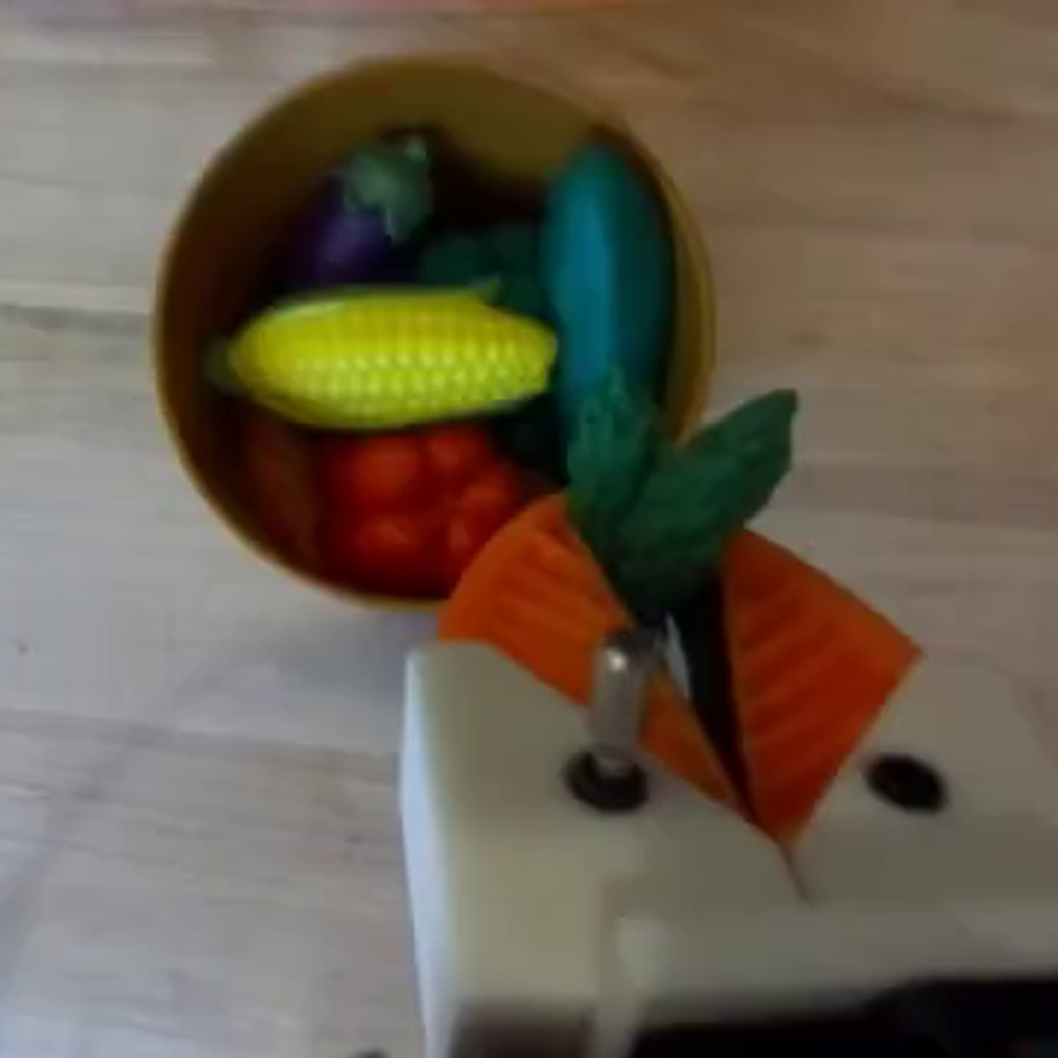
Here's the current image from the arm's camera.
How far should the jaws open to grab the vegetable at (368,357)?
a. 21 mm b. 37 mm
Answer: b
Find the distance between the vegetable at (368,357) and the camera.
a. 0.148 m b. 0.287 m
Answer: b
